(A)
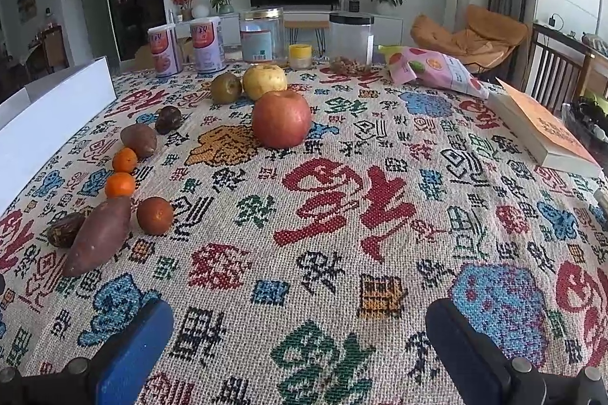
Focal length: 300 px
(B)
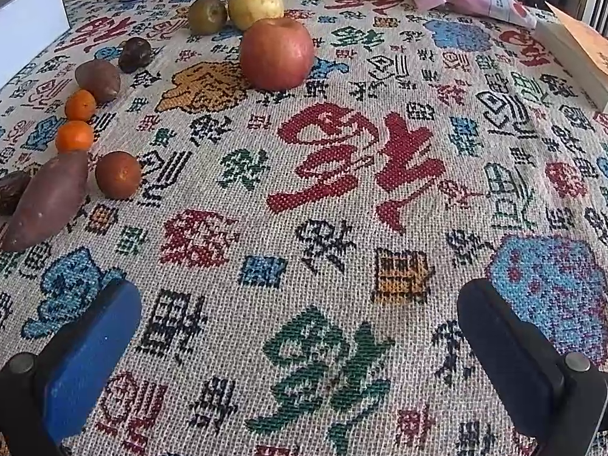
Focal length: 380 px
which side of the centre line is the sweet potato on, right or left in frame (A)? left
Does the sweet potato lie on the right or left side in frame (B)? left
